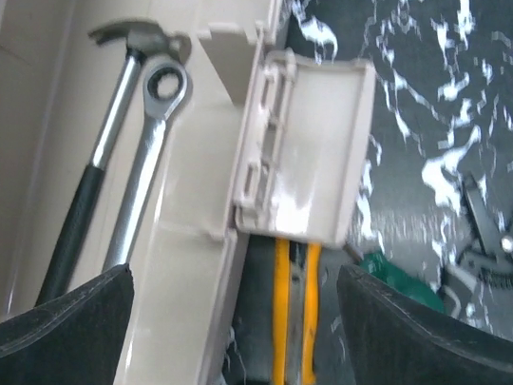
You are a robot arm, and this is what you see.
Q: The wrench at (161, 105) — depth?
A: 310 mm
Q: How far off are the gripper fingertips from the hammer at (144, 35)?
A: 234 mm
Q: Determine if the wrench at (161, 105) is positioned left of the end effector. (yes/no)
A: yes
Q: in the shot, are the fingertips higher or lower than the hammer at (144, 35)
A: lower
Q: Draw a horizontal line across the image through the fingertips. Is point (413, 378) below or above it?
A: below
